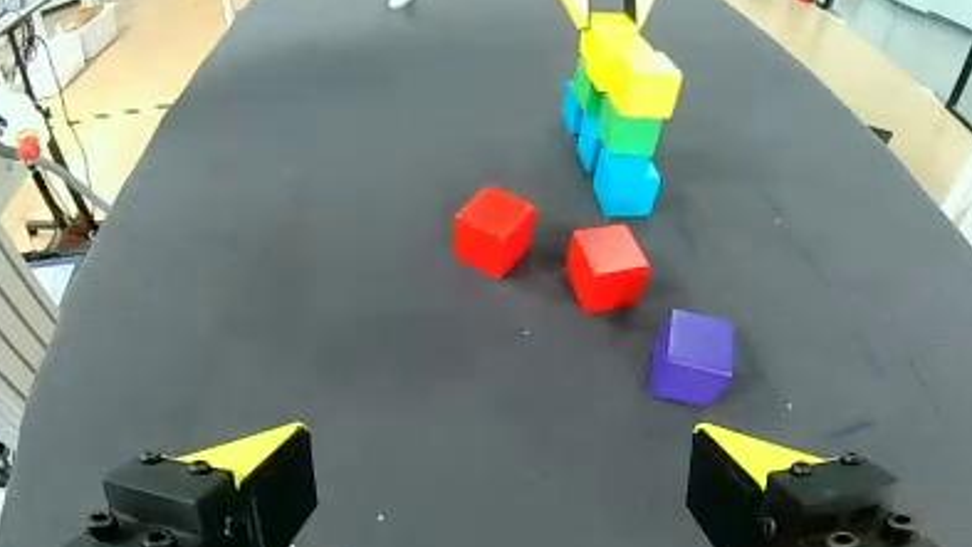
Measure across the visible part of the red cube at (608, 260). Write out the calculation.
Real size: about 4.0 cm
Opposite edges: (608, 226), (608, 308)
Size in the image = 308 - 226 = 82 px
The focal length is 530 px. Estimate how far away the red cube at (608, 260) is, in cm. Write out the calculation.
Distance = focal length * real size / size in the image = 530 * 4.0 / 82 = 25.9 cm
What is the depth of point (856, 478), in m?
0.066
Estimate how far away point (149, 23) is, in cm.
259.5
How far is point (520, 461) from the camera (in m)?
0.198
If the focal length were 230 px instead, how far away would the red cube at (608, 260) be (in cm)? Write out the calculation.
Distance = focal length * real size / size in the image = 230 * 4.0 / 82 = 11.2 cm
